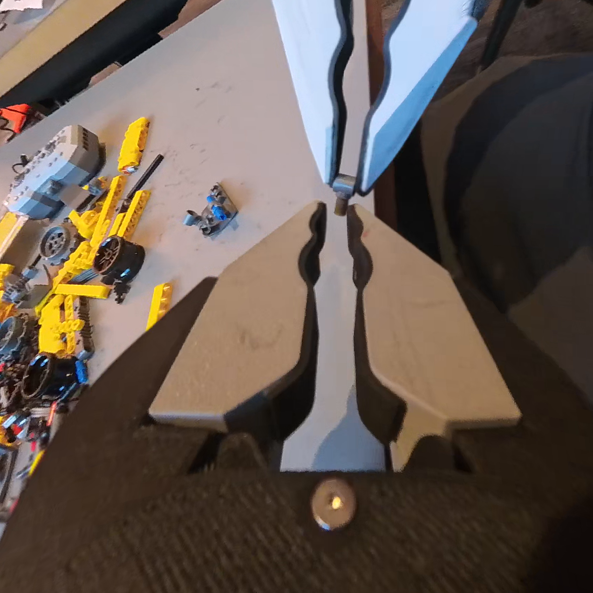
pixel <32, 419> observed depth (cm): 29
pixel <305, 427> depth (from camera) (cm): 18
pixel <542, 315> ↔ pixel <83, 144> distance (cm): 42
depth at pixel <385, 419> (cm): 7
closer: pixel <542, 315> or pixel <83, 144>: pixel <542, 315>
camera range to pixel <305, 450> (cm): 17
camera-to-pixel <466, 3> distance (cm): 9
